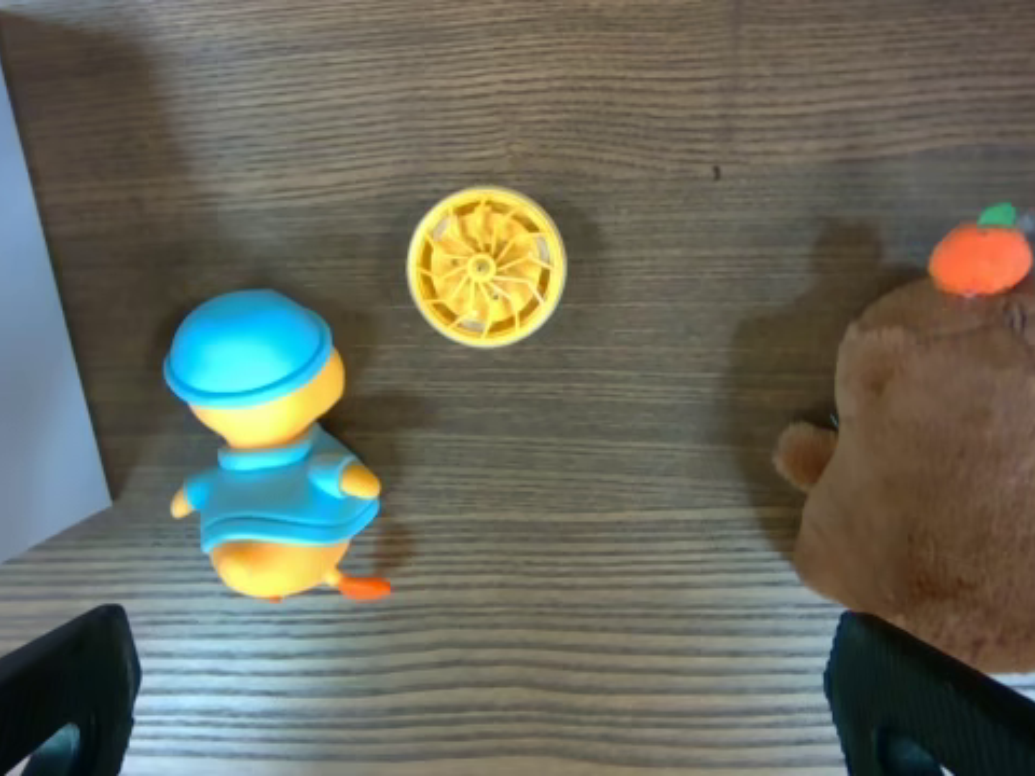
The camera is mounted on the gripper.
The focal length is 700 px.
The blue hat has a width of 0.050 m.
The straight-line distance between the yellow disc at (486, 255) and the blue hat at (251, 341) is 0.078 m.
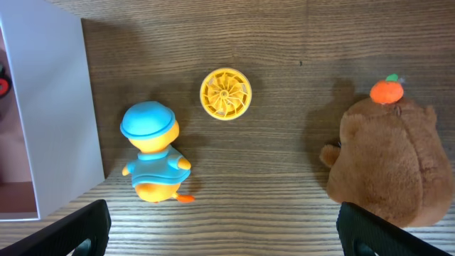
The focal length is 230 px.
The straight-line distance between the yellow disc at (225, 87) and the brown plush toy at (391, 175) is 0.157 m.
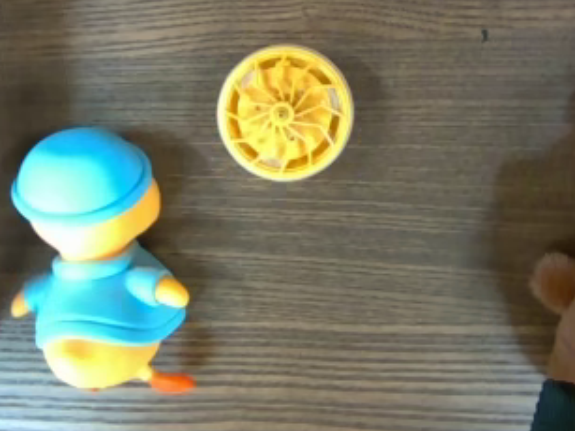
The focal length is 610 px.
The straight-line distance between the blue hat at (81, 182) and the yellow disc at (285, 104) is 0.081 m.
